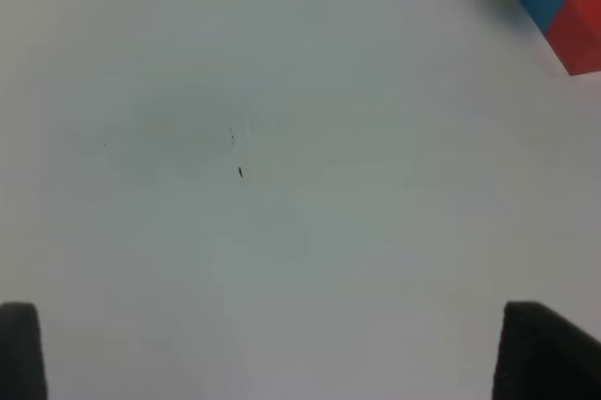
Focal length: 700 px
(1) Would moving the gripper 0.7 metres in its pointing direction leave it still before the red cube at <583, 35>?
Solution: No.
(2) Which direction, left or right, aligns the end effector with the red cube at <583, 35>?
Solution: right
